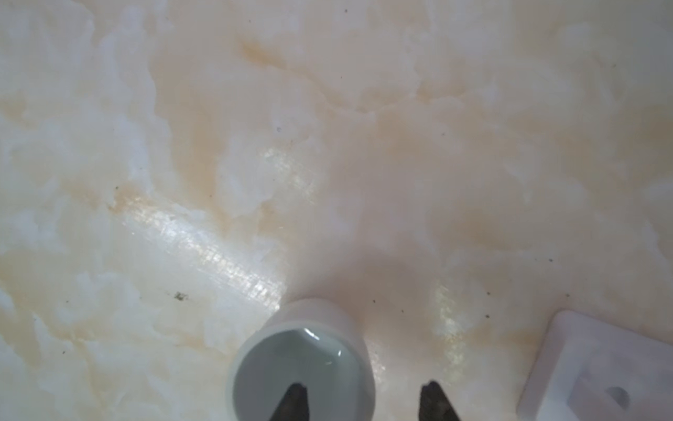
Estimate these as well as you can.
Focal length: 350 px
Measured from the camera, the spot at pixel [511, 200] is 5.1 inches away.
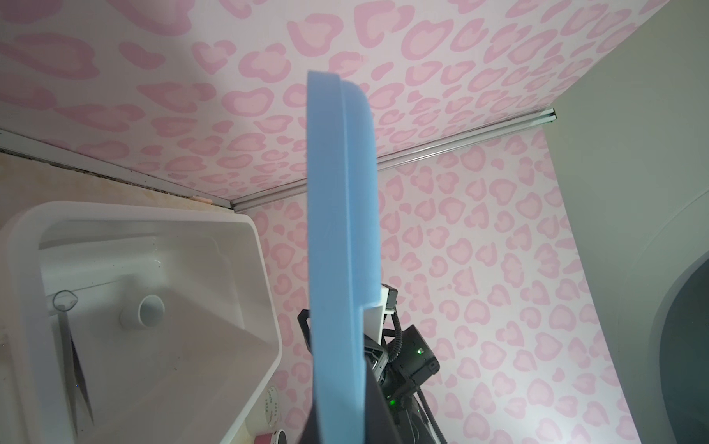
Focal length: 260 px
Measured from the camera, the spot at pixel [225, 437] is 10.4 inches away.
